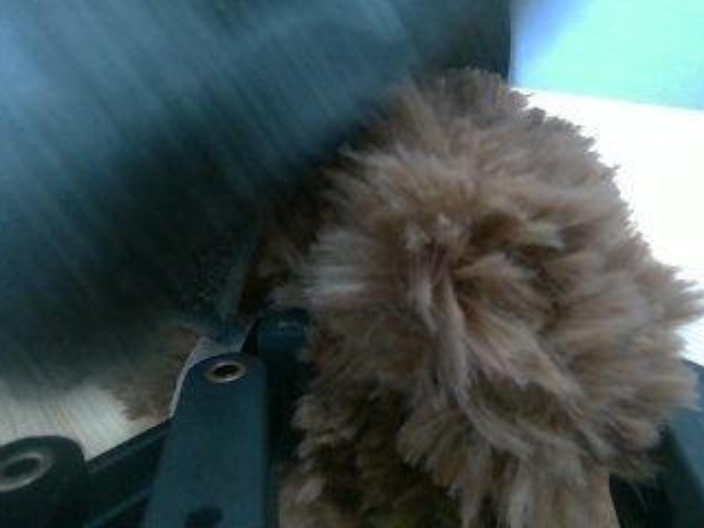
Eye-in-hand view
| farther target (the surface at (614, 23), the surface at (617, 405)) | surface at (614, 23) |
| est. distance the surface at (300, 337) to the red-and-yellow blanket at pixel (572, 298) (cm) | not in frame |
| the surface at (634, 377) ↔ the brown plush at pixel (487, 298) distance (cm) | 2 |
